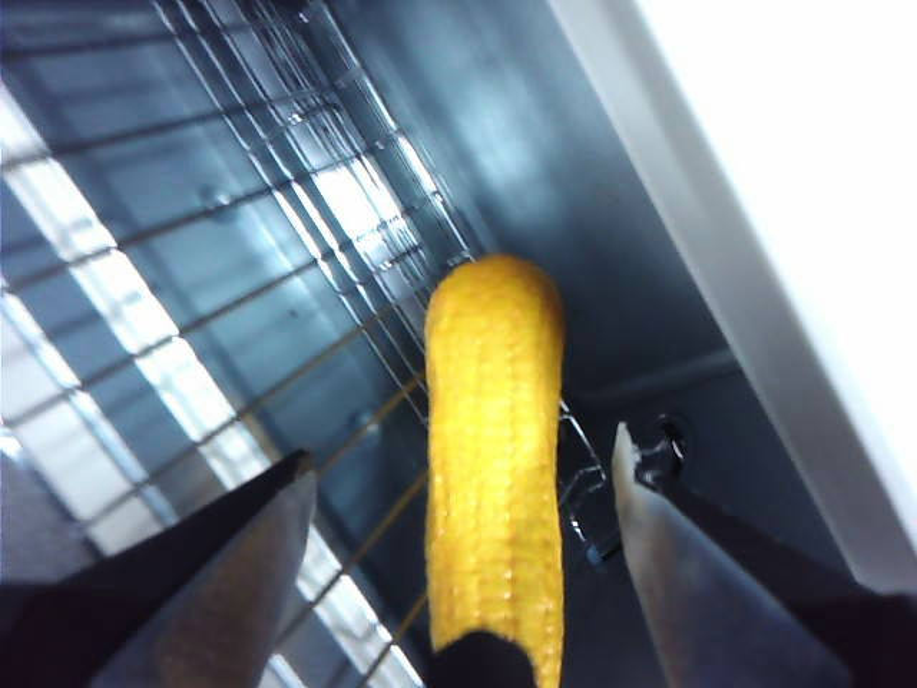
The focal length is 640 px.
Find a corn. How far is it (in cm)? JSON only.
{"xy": [495, 459], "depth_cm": 14.1}
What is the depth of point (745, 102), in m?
0.087
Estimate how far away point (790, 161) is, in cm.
9.0
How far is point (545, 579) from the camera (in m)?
0.139
